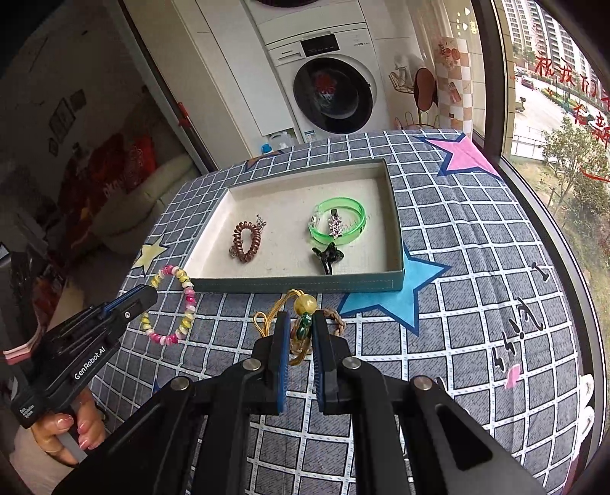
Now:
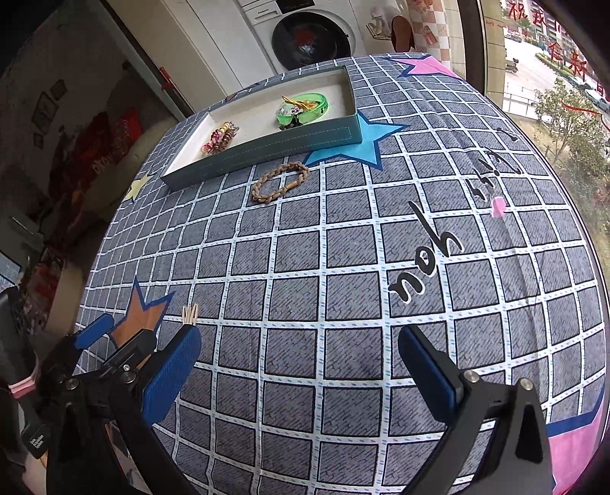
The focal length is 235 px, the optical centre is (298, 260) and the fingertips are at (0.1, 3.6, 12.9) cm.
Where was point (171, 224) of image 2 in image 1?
[192, 337]
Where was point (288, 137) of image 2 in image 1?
[327, 281]
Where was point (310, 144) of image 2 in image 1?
[348, 288]
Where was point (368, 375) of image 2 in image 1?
out of view
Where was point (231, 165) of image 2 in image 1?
[259, 290]
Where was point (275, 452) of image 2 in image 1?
out of view
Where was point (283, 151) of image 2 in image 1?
[318, 289]
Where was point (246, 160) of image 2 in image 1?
[276, 289]
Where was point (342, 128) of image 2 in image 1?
[386, 281]
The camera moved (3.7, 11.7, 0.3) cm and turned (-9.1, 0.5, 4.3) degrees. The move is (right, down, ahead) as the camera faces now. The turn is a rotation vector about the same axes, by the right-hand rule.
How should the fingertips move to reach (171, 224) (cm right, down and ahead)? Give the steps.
Match in image 1: (192, 337)
Lens distortion: too large to triangulate
Depth: about 28.5 cm
Right of the camera: about -17.4 cm
Down from the camera: about -4.8 cm
Offset = (right, down, depth) - fingertips = (-17.4, -4.8, 28.5) - (0.1, 3.6, 12.9) = (-17.5, -8.4, 15.6) cm
Would the fingertips close on that exact spot? no
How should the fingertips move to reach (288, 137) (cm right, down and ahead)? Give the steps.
Match in image 1: (327, 281)
Lens distortion: too large to triangulate
Depth: about 23.2 cm
Right of the camera: about -1.1 cm
Down from the camera: about -13.4 cm
Offset = (right, down, depth) - fingertips = (-1.1, -13.4, 23.2) - (0.1, 3.6, 12.9) = (-1.2, -17.0, 10.3) cm
Would the fingertips close on that exact spot? no
